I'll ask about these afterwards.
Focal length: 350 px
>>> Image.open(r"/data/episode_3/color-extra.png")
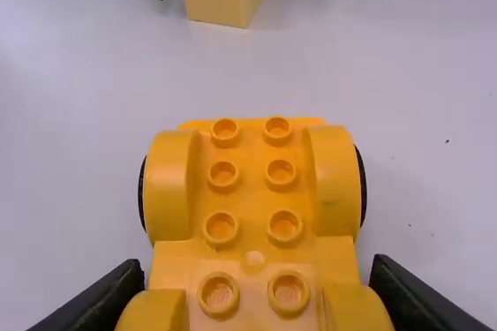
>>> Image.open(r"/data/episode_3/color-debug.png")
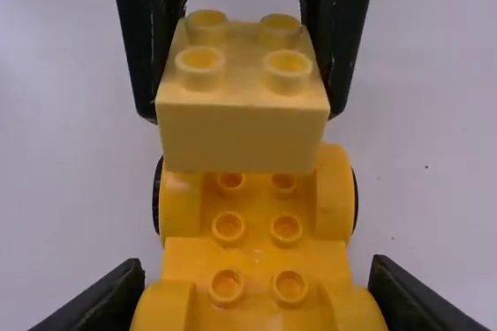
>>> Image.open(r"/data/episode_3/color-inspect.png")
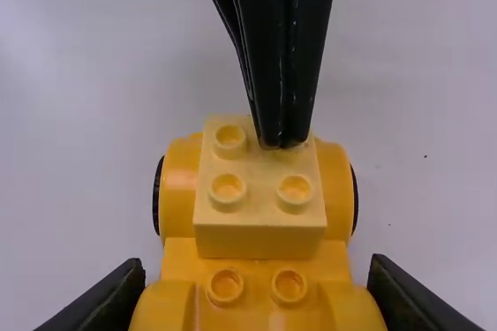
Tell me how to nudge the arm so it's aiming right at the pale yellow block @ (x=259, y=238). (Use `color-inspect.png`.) 0.0 centimeters right, then 1.4 centimeters up.
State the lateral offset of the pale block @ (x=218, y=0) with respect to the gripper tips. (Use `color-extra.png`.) 2.0 centimeters left.
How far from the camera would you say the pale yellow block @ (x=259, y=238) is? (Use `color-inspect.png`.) Approximately 8.8 centimeters.
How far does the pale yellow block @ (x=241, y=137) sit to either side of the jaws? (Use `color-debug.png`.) 0.4 centimeters left.
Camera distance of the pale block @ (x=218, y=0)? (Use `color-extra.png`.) Approximately 17.2 centimeters.
